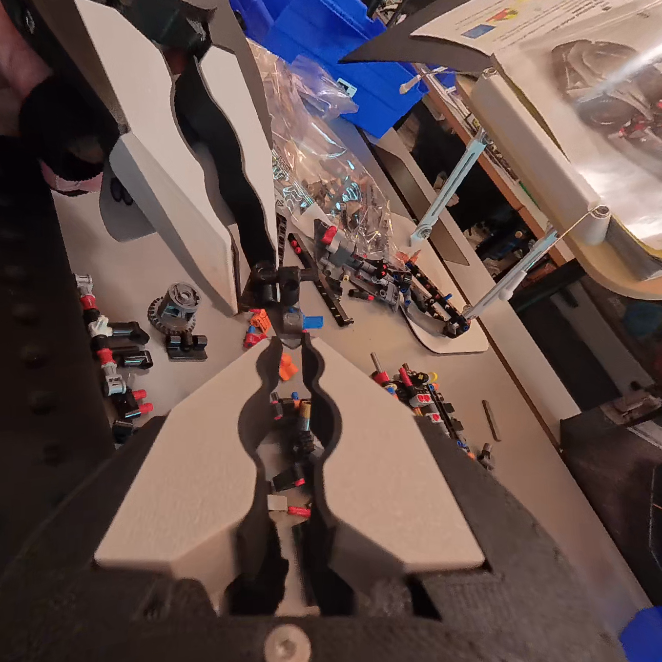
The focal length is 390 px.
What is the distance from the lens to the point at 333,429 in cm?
9.3

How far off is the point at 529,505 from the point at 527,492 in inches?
0.49

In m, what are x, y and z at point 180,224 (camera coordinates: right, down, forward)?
(-0.052, -0.034, 0.134)

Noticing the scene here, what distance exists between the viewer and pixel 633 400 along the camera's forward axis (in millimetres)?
495

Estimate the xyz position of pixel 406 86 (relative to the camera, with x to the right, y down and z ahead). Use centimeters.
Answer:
(7.8, -26.1, 48.3)

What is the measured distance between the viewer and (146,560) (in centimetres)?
5.6

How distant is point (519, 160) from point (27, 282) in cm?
41.0

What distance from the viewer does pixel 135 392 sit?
0.19m

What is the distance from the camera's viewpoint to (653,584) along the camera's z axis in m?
0.43

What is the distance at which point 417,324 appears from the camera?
1.451ft

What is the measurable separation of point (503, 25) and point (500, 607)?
0.61m

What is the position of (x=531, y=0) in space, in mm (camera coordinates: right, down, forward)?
(224, -371, 535)

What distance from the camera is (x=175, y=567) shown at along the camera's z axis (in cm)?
5.6

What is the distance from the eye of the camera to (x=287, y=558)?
195 mm

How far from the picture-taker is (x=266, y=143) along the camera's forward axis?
0.18 meters

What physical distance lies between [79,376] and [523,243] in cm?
255.0
